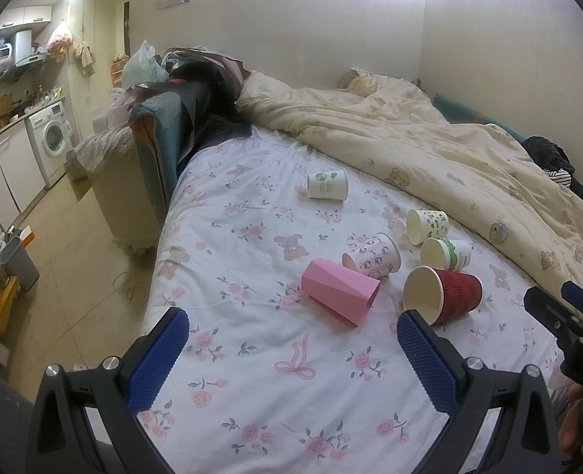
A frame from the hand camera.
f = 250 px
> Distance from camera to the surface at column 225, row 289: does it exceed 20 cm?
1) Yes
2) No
1) Yes
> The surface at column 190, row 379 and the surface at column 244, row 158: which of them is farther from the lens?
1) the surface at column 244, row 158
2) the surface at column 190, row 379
1) the surface at column 244, row 158
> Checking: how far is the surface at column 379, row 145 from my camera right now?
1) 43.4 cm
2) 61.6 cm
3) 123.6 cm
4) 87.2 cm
2) 61.6 cm
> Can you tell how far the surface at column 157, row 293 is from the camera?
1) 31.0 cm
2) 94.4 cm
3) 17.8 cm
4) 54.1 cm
1) 31.0 cm
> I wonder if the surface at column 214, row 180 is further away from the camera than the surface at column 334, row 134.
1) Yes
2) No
2) No
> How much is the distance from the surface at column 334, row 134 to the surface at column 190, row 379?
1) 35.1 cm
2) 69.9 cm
2) 69.9 cm
